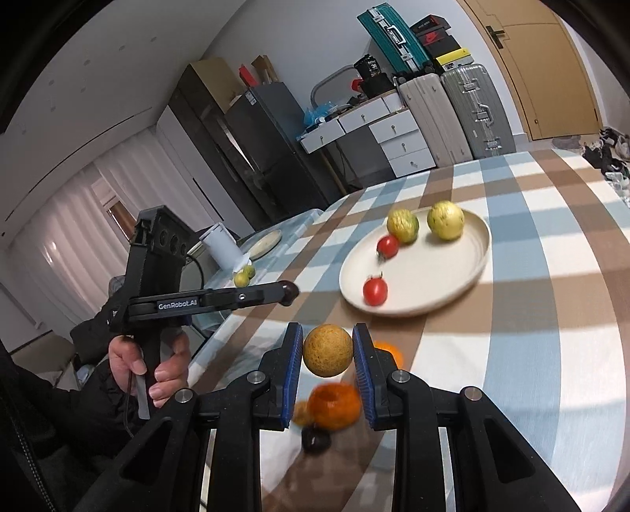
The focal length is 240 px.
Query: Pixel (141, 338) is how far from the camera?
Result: 0.17 metres
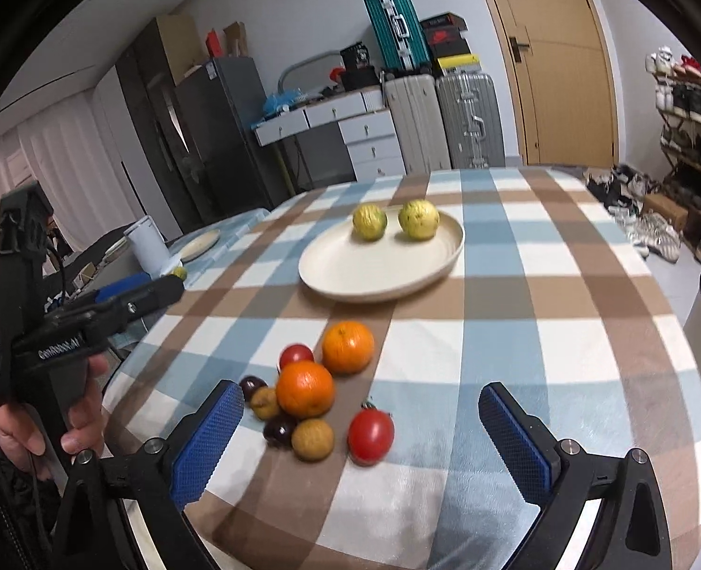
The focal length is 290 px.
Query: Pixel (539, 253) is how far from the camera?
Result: 0.28 metres
